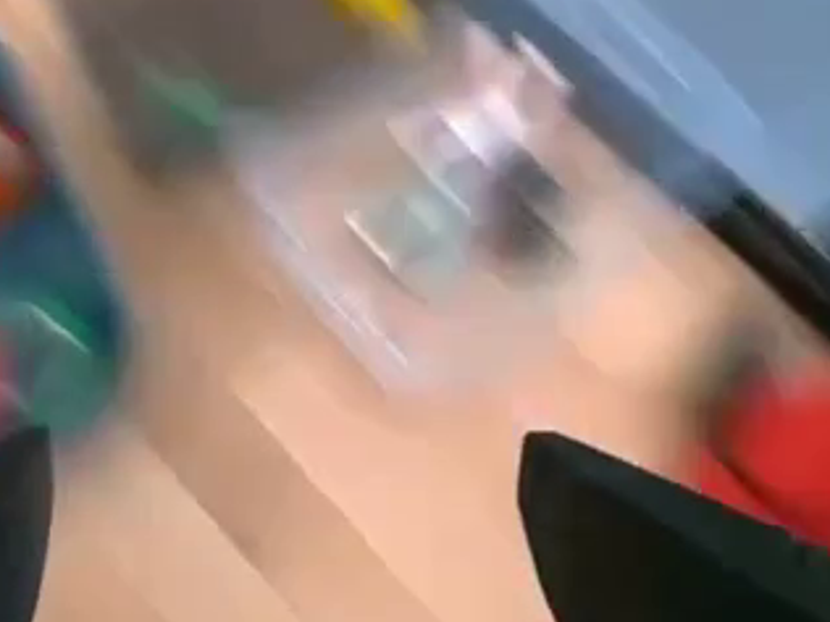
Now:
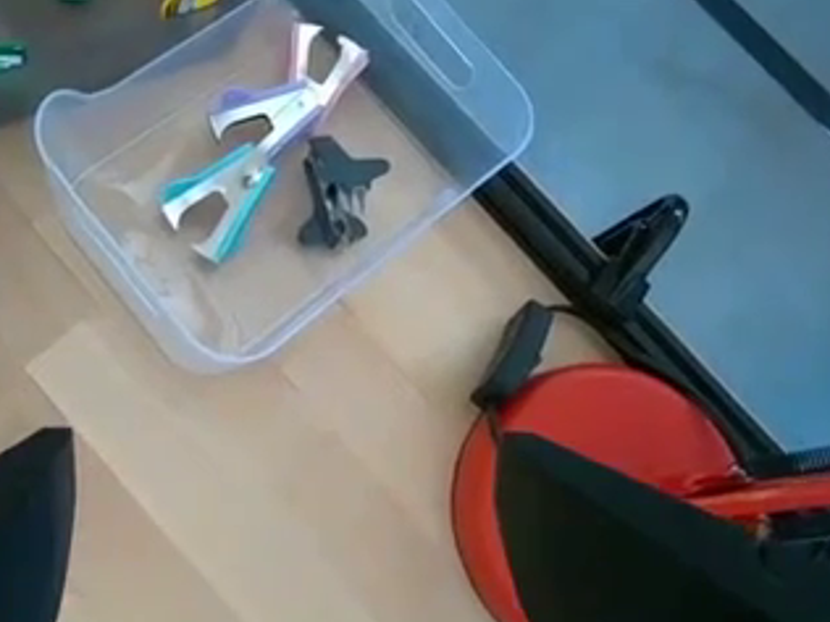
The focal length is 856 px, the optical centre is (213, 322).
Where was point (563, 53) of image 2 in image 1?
[768, 48]
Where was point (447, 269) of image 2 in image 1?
[660, 283]
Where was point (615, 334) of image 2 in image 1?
out of view
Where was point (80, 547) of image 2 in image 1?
[296, 563]
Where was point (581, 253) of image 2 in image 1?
[813, 260]
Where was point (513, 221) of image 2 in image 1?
[731, 231]
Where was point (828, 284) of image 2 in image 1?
out of view
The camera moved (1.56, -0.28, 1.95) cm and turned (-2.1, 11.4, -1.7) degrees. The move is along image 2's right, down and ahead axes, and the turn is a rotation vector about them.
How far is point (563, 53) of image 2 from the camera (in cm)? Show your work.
Same point in image 1: (768, 48)
Lens distortion: small
With the camera's turn undone = (768, 48) rotated by (2.1, -11.4, 1.7) degrees = (563, 55)
Disparity in y = 55 - 53 = 2 px, too small to triangulate
Estimated depth: about 157.0 cm
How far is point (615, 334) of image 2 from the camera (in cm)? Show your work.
Same point in image 1: out of view, so can't triangulate
Estimated depth: about 44.1 cm
